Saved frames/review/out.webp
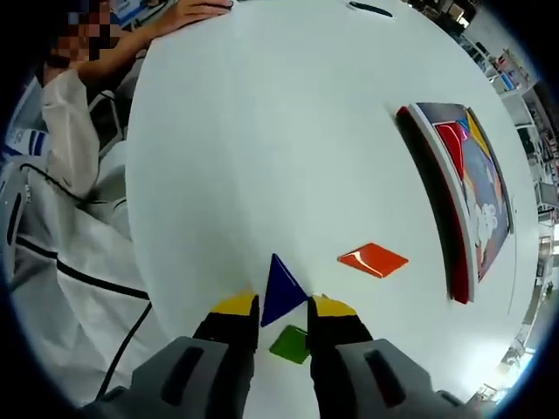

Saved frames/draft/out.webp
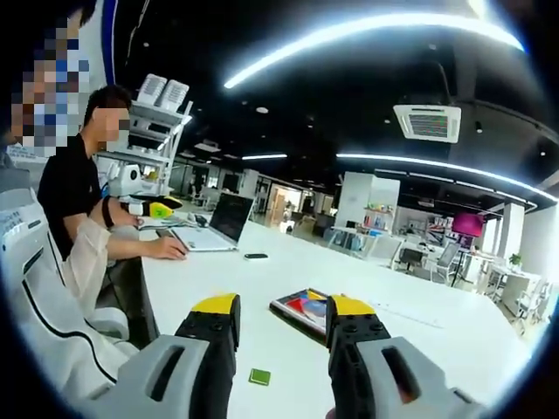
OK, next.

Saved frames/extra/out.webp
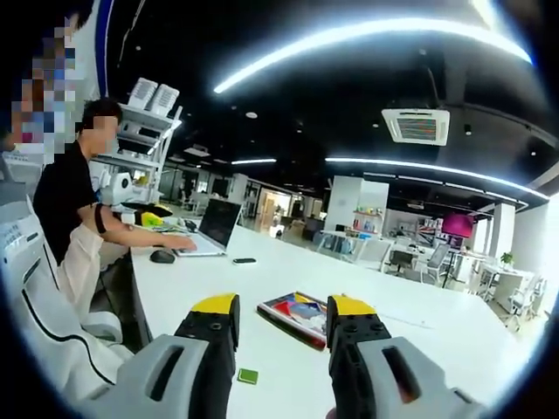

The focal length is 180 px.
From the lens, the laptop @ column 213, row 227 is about 957 millimetres away.
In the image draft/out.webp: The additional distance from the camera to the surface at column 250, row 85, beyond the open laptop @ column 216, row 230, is 1341 millimetres.
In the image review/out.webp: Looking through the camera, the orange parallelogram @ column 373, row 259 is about 126 millimetres away.
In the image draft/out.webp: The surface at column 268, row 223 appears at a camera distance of 4965 millimetres.
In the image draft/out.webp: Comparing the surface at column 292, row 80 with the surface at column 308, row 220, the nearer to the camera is the surface at column 292, row 80.
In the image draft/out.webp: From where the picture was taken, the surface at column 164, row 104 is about 1633 millimetres away.
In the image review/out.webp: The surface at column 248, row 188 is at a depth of 132 millimetres.
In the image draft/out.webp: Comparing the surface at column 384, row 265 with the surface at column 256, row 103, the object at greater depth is the surface at column 256, row 103.
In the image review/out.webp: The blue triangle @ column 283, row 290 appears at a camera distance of 123 millimetres.
